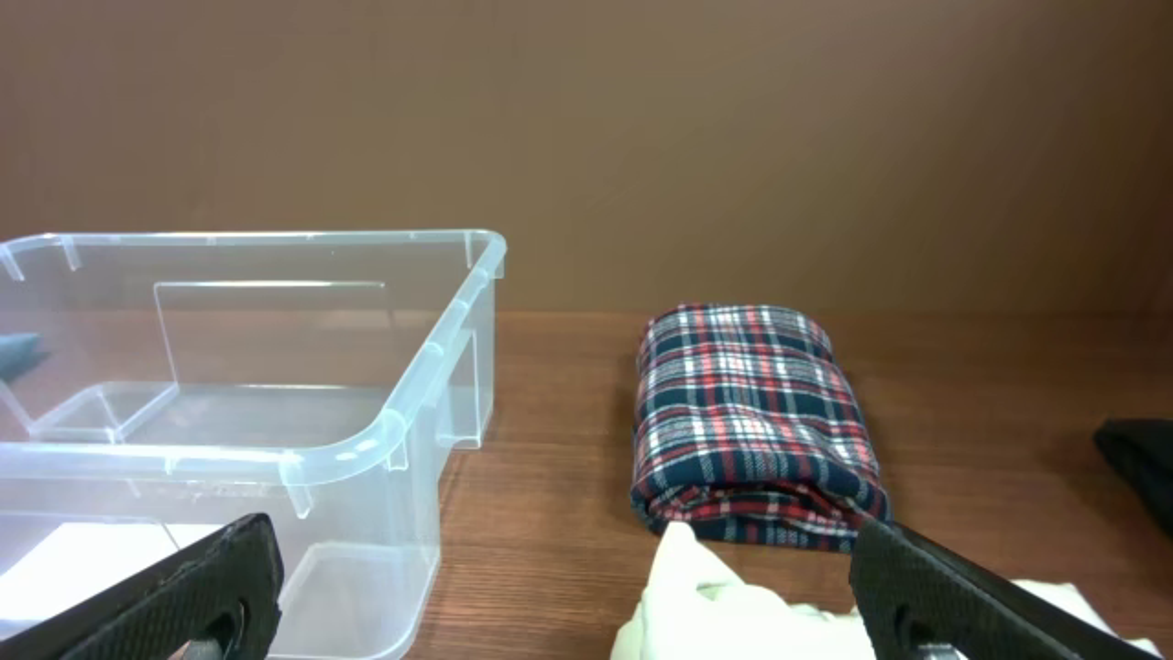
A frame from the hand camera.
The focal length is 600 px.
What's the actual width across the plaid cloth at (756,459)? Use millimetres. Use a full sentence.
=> The span of the plaid cloth at (756,459) from edge to edge is 138 mm.
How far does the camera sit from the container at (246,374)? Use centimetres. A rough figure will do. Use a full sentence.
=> The estimated depth of the container at (246,374) from the camera is 50 cm.
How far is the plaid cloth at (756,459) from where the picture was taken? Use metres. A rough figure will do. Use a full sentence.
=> From the viewpoint of this photo, the plaid cloth at (756,459) is 0.32 m away.
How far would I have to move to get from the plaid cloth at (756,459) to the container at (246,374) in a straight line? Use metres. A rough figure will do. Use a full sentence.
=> Measured point to point, the plaid cloth at (756,459) and the container at (246,374) are 0.42 m apart.
